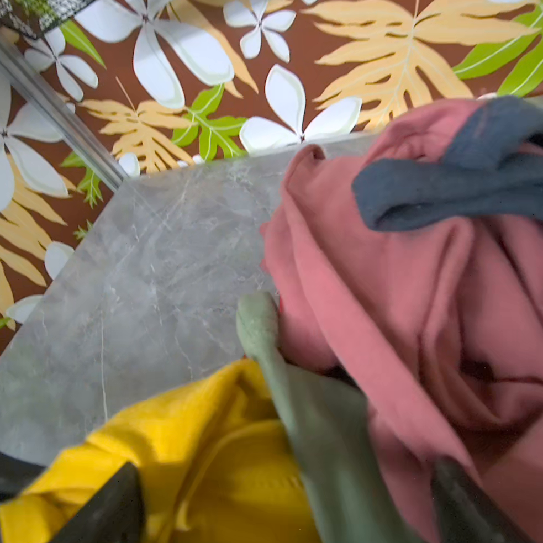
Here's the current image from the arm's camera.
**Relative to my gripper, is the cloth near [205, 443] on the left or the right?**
It's left for the cloth near [205, 443].

